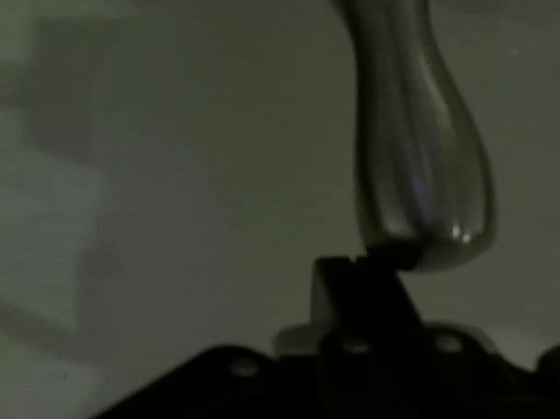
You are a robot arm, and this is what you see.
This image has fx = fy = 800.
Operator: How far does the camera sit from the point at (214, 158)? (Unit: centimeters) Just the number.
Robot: 27.2
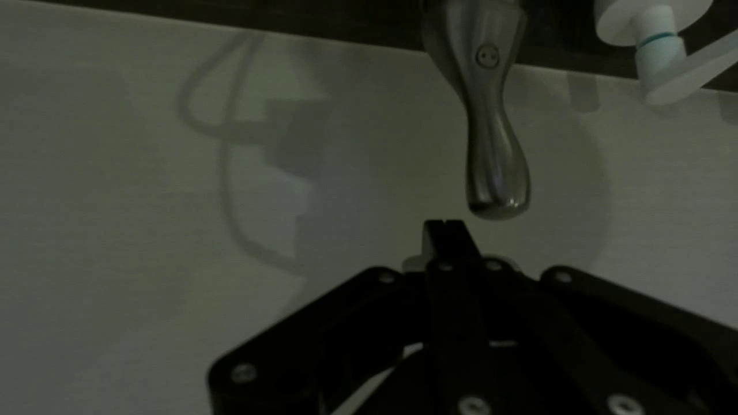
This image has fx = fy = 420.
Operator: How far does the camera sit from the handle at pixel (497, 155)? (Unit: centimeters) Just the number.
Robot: 15.9
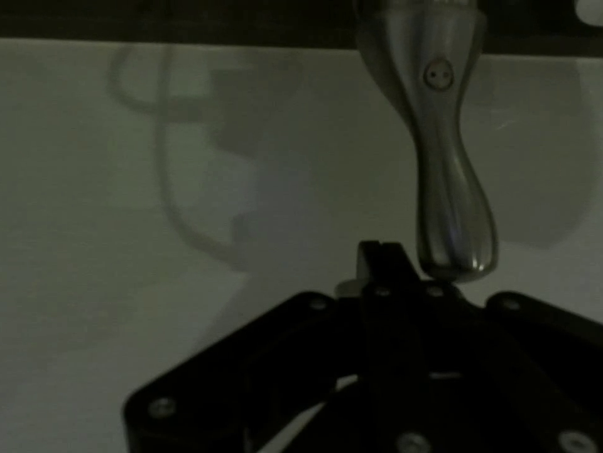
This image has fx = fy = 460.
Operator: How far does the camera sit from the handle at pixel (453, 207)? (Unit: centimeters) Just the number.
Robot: 14.2
